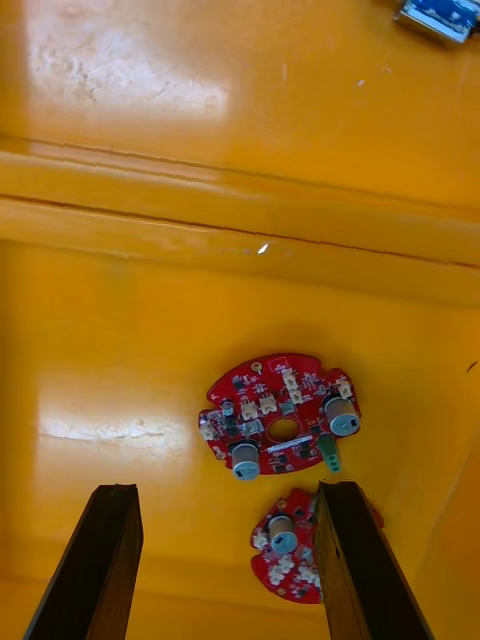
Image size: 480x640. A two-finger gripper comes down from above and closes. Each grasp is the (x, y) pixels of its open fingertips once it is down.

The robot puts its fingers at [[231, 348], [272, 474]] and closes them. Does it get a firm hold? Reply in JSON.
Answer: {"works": true}

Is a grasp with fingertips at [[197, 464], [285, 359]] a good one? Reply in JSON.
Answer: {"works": false, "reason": "finger_hits_object"}

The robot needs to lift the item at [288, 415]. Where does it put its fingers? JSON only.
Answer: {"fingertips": [[293, 337], [316, 468]]}

